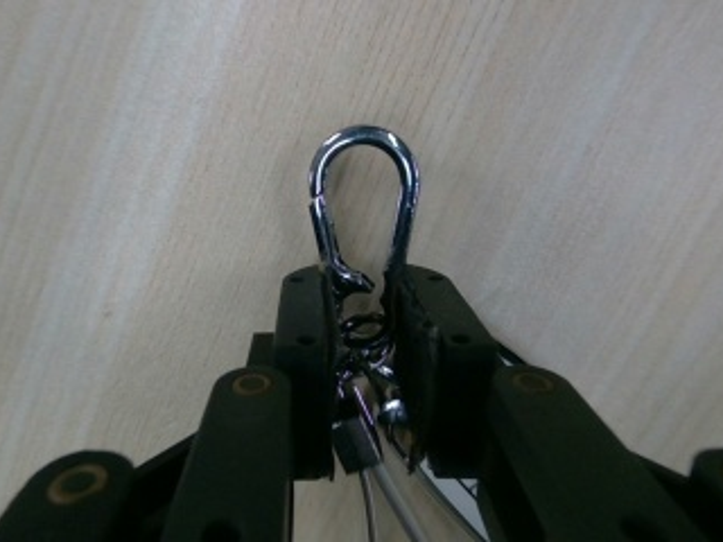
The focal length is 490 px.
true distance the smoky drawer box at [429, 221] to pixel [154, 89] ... Can't see any smoky drawer box.
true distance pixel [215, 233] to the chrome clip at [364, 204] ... 0.035 m.
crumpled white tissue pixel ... Not visible.
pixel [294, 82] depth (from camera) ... 0.105 m.
